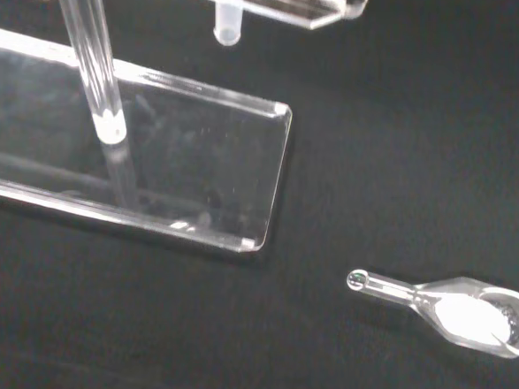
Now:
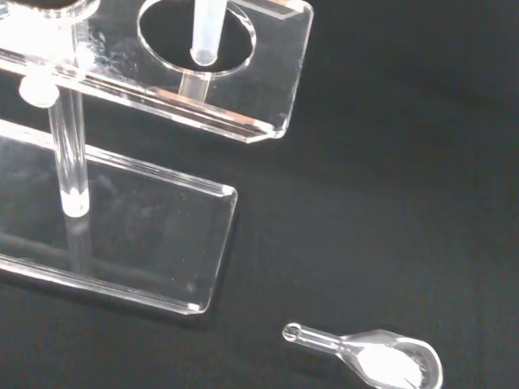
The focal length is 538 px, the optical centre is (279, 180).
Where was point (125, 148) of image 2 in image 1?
[163, 64]
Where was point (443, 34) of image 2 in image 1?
out of view
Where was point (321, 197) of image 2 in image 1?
[391, 117]
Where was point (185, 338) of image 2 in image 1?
[239, 278]
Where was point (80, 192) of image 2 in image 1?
[114, 114]
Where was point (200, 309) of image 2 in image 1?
[255, 245]
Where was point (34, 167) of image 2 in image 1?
[64, 89]
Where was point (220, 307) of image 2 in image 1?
[277, 245]
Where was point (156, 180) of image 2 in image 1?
[200, 101]
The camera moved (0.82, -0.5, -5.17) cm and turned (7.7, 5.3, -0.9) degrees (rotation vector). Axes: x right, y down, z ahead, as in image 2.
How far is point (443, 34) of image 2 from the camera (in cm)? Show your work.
Same point in image 1: out of view, so can't triangulate
Depth ≈ 55.4 cm
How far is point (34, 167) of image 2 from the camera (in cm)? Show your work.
Same point in image 1: (64, 89)
Lens distortion: small
With the camera's turn undone = (64, 89) rotated by (-7.7, -5.3, 0.9) degrees = (8, 156)
Parallax in x = 8 − 34 = -26 px
Pixels from centre = 8 − 279 = -271 px
Depth = (focal length × move right − pixels from centre × move ahead) / parallax = (538 × 0.82 − (-271) × (-5.17)) / (-26) = (441.16 − 1401.07) / (-26) = -959.91 / (-26) = 36.9 cm
